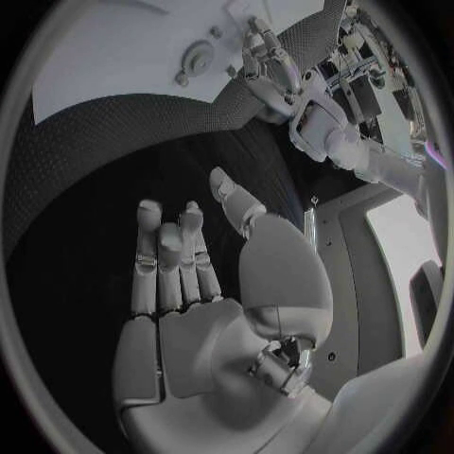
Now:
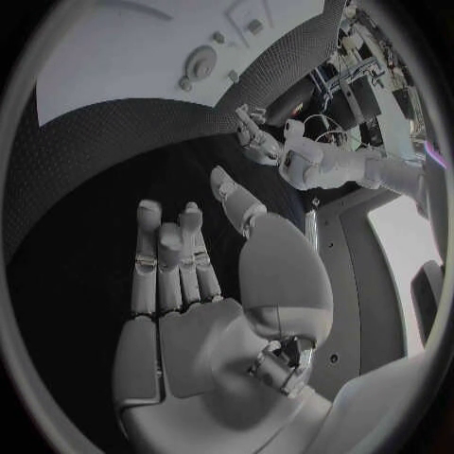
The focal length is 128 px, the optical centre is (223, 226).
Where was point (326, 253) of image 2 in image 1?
[325, 252]
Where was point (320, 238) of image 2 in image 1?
[318, 237]
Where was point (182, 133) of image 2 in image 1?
[180, 130]
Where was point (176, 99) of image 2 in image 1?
[172, 95]
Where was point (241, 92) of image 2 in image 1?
[240, 88]
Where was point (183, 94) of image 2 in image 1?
[180, 89]
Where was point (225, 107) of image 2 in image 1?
[224, 103]
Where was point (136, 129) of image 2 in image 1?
[133, 125]
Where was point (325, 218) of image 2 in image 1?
[324, 217]
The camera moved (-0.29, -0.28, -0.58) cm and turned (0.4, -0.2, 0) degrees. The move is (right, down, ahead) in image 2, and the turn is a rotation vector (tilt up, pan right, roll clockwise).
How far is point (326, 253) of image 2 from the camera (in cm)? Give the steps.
Match in image 1: (325, 252)
Lens distortion: too large to triangulate
Depth by eye ~ 217.4 cm
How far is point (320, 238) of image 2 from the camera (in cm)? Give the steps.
Match in image 1: (318, 237)
Lens distortion: too large to triangulate
Depth by eye ~ 246.6 cm
